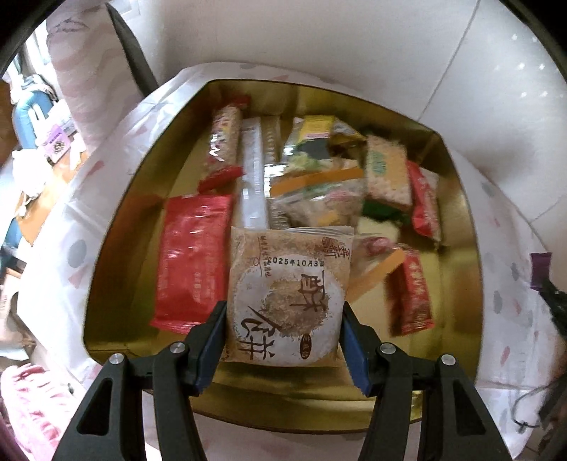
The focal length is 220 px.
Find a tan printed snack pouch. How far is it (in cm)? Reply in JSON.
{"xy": [288, 281], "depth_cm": 9.4}
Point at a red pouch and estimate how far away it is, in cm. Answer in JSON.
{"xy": [191, 271], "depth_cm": 13.0}
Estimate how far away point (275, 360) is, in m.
0.092
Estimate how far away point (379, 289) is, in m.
0.147
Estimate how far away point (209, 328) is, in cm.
8.6
